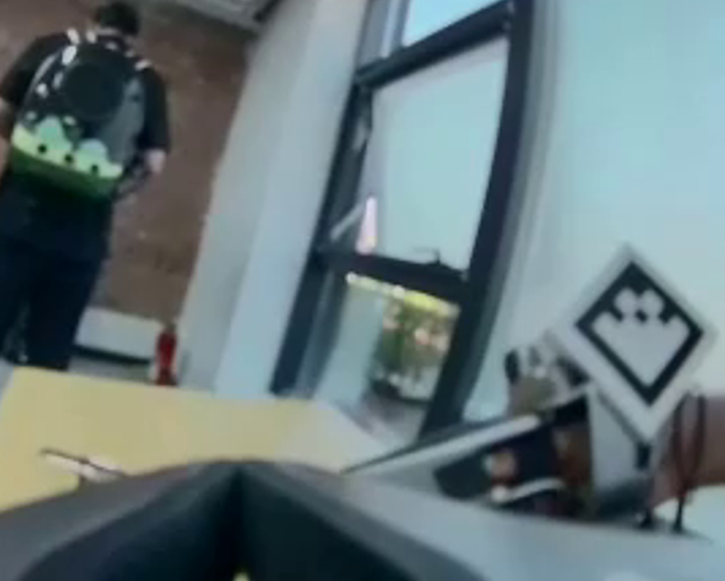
the surface at (433, 202) camera depth (feet):
4.8
the surface at (224, 109) observed depth (feet):
8.3
camera-nearest of the surface at (403, 332) and the surface at (194, 280):
surface at (403, 332)
the surface at (44, 460) camera distance (feet):
1.1
distance camera to the surface at (224, 359) (feet):
5.5
est. distance the surface at (281, 85) to the surface at (194, 280) (feet):
4.5
distance from camera to the surface at (281, 85) (feet):
6.0
